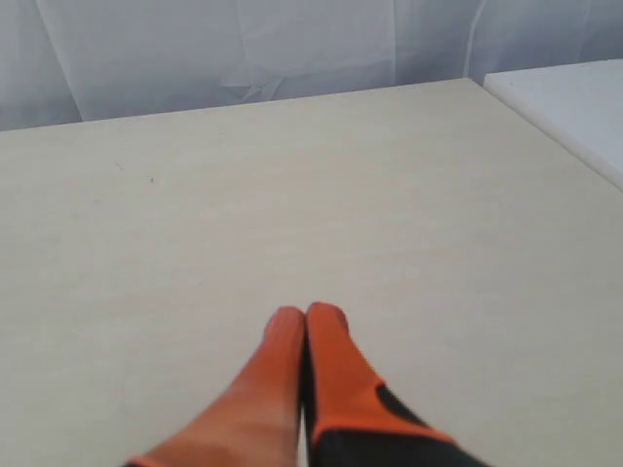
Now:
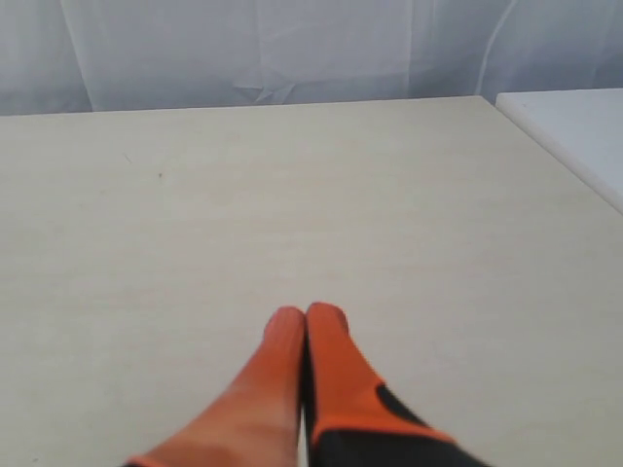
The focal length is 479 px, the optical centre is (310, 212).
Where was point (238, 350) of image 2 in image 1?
[239, 350]
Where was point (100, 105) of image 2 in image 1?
[89, 114]
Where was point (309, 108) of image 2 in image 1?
[297, 102]
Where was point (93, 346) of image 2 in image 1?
[97, 355]
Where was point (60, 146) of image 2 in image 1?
[52, 158]
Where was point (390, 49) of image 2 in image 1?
[375, 37]
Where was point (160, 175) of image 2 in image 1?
[152, 181]
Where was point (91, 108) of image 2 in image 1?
[80, 118]
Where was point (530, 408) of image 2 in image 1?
[529, 386]
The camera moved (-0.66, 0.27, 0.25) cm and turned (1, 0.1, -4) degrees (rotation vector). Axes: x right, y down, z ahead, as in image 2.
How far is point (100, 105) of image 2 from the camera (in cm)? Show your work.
Match in image 1: (89, 114)
Lens distortion: small
Corrected for the turn = (89, 114) rotated by (-1, -0.1, 4) degrees = (96, 107)
Disparity in x = 96 - 100 = -4 px, too small to triangulate
Estimated depth ≈ 70.0 cm
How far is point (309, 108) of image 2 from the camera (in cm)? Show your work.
Match in image 1: (297, 102)
Lens distortion: small
Corrected for the turn = (297, 102) rotated by (-1, -0.1, 4) degrees = (304, 110)
Disparity in x = 304 - 309 = -5 px, too small to triangulate
Estimated depth ≈ 65.9 cm
